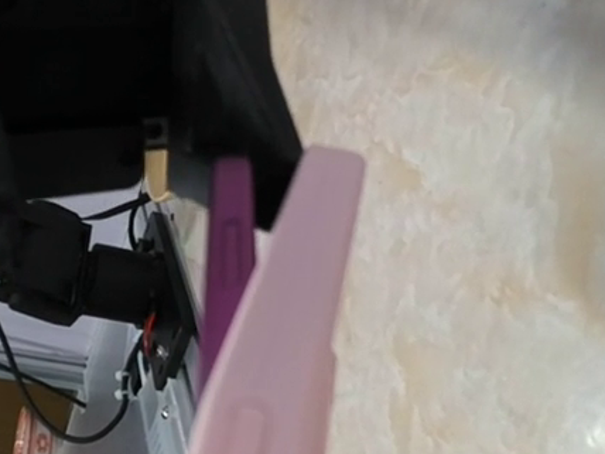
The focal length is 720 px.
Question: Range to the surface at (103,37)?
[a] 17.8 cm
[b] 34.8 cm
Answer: [a]

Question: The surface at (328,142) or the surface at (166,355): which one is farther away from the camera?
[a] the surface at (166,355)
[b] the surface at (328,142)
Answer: [a]

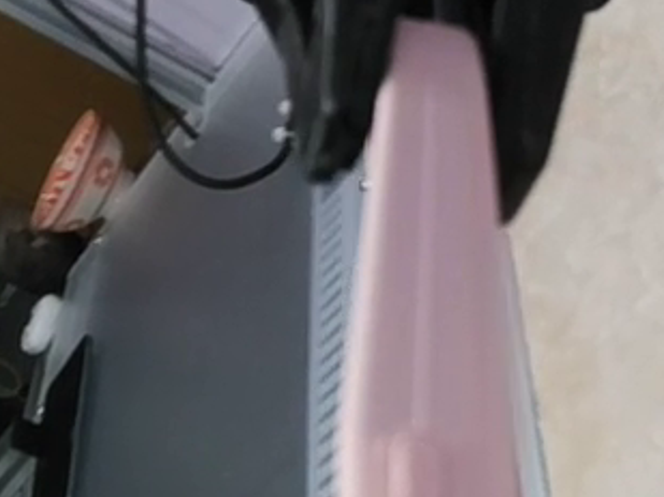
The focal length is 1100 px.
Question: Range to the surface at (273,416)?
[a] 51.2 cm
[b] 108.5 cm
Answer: [a]

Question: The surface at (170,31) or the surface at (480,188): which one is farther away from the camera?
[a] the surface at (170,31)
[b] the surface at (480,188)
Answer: [a]

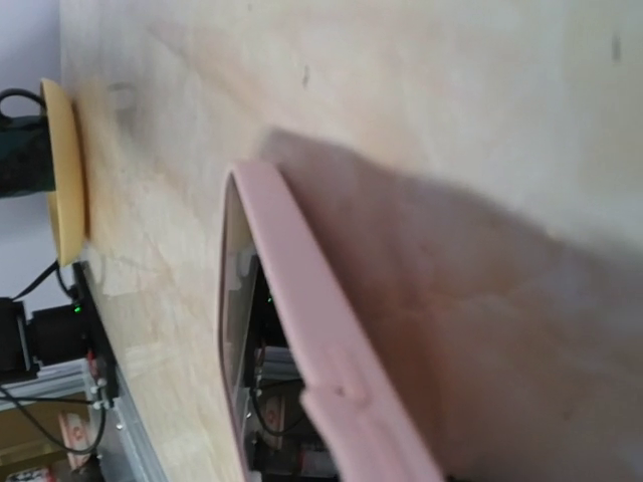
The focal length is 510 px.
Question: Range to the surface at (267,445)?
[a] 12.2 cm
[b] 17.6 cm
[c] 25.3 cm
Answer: [a]

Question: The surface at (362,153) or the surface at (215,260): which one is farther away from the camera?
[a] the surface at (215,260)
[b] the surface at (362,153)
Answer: [a]

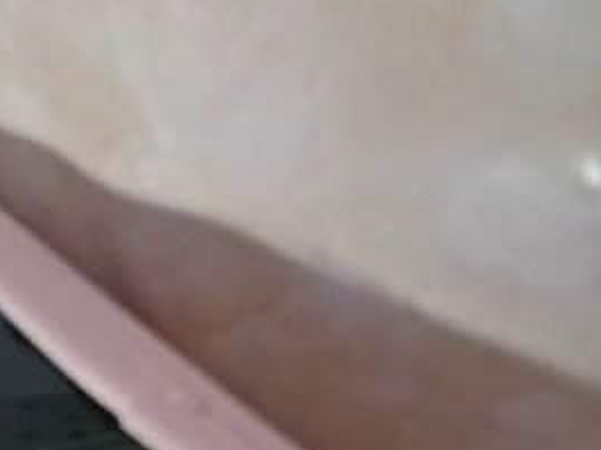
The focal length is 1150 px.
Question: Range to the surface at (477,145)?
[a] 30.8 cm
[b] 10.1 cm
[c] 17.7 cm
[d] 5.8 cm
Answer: [b]

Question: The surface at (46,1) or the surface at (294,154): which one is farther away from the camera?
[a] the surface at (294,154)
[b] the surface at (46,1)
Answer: [b]

